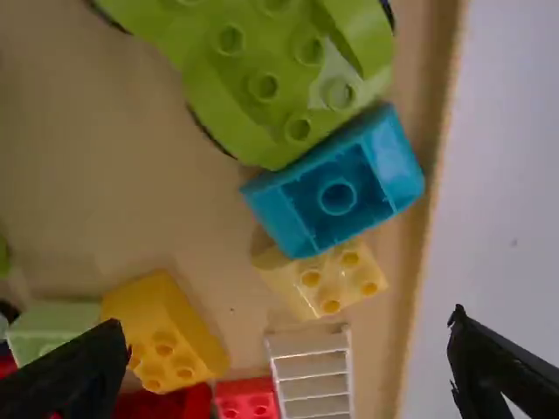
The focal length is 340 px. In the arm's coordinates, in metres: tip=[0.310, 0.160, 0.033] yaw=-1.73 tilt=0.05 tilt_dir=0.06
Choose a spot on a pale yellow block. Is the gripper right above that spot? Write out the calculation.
Pale yellow block: pixel (331, 281)
Where the gripper would land: (289, 263)
Offset right in the image ~ 0.016 m
Offset up in the image ~ -0.009 m
Image right, in the arm's axes = (cos(yaw), sin(yaw)) = (cos(-1.73), sin(-1.73)) = (-0.159, -0.987)
Image up, in the arm's axes = (-sin(yaw), cos(yaw)) = (0.987, -0.159)
Move = offset right * image right + offset up * image up = 0.016 * (-0.159, -0.987) + (-0.009) * (0.987, -0.159) = (-0.011, -0.014) m
Target = tip + move = (0.310, 0.160) + (-0.011, -0.014) = (0.299, 0.146) m
Length of the move = sqrt((-0.011)**2 + (-0.014)**2) = 0.018 m
Lined up (within 0.02 m)? 0.018 < 0.02, so yes
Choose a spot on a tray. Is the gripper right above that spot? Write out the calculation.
Tray: pixel (114, 193)
Where the gripper would land: (289, 263)
Offset right in the image ~ -0.070 m
Offset up in the image ~ 0.023 m
Image right, in the arm's axes = (cos(yaw), sin(yaw)) = (cos(-1.73), sin(-1.73)) = (-0.159, -0.987)
Image up, in the arm's axes = (-sin(yaw), cos(yaw)) = (0.987, -0.159)
Move = offset right * image right + offset up * image up = -0.070 * (-0.159, -0.987) + 0.023 * (0.987, -0.159) = (0.034, 0.065) m
Target = tip + move = (0.310, 0.160) + (0.034, 0.065) = (0.344, 0.225) m
Length of the move = sqrt(0.034**2 + 0.065**2) = 0.073 m
Lined up (within 0.02 m)? 0.073 >= 0.02, so no
